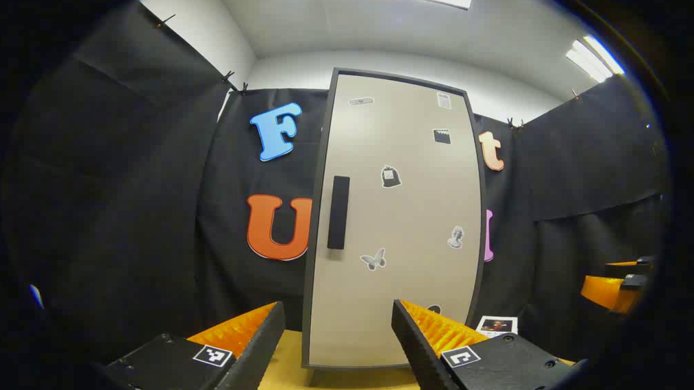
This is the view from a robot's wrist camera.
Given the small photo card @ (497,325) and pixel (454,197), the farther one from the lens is the small photo card @ (497,325).
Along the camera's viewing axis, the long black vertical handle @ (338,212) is 0.402 m out.
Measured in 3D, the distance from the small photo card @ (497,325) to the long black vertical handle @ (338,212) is 0.747 m.
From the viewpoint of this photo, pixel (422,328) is 0.102 m away.
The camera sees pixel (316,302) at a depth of 0.371 m.
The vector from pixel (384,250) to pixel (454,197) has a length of 0.196 m.
